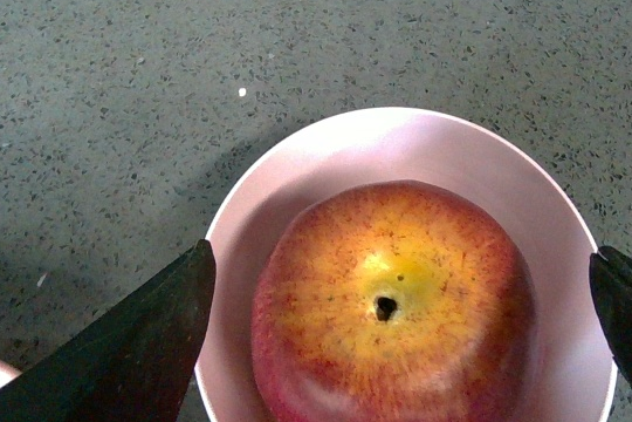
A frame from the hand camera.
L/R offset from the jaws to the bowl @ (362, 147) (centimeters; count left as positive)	+0.6
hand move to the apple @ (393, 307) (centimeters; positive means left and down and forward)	+0.0, +0.9, -0.5
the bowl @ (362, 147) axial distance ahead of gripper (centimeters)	6.4
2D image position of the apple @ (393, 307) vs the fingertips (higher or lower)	lower
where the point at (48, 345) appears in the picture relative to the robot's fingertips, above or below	below
